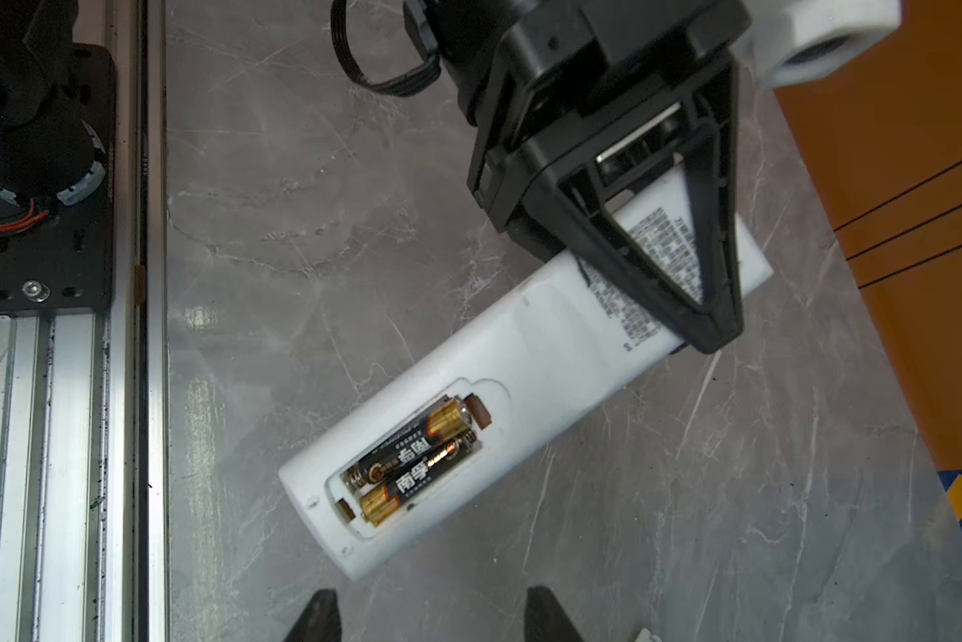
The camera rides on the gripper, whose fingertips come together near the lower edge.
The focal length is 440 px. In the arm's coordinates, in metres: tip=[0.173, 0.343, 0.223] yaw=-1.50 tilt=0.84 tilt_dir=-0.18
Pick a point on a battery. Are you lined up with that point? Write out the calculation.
Battery: pixel (384, 500)
Going straight down, the gripper lands at: (350, 553)
Offset right in the image ≈ -0.003 m
Offset up in the image ≈ 0.023 m
Image right, in the arm's axes = (cos(yaw), sin(yaw)) = (cos(-1.50), sin(-1.50)) = (0.071, -0.997)
Image up, in the arm's axes = (-sin(yaw), cos(yaw)) = (0.997, 0.071)
Move = offset right * image right + offset up * image up = -0.003 * (0.071, -0.997) + 0.023 * (0.997, 0.071) = (0.023, 0.005) m
Goal = tip + move = (0.173, 0.343) + (0.023, 0.005) = (0.196, 0.348) m
Length of the move = sqrt(0.023^2 + 0.005^2) = 0.024 m
Lined up (within 0.02 m)? 0.024 >= 0.02, so no
